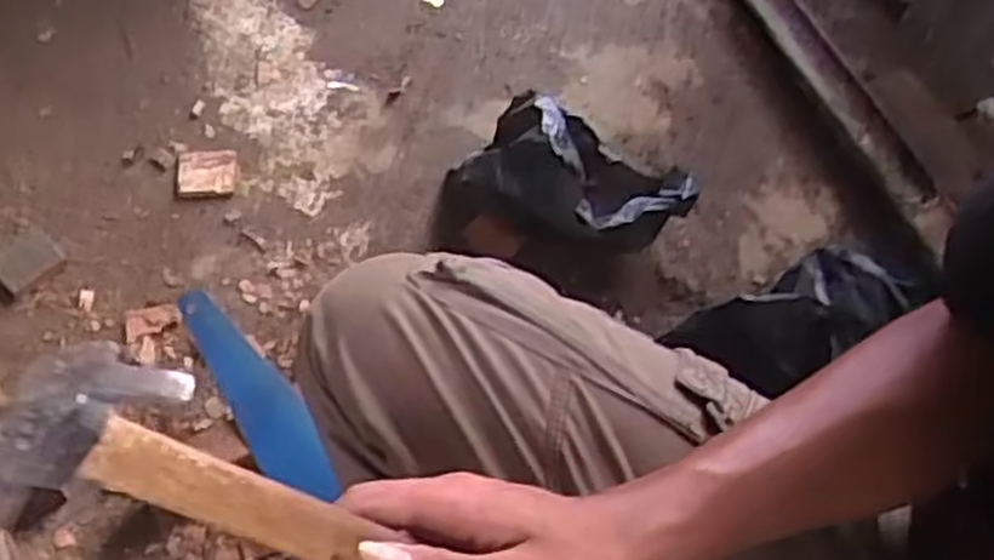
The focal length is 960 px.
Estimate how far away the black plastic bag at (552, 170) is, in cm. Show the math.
Edge pixels: (446, 174), (699, 192)
True span ≈ 26.6 cm
Apparent span = √((699 - 446)² + (192 - 174)²) = 254 px
Depth = focal length × true span / apparent span = 960 × 26.6 / 254 = 100.5 cm
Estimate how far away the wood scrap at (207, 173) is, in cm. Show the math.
Edge pixels: (176, 174), (238, 174)
True span ≈ 6.7 cm
Apparent span = 238 - 176 = 62 px
Depth = focal length × true span / apparent span = 960 × 6.7 / 62 = 103.7 cm
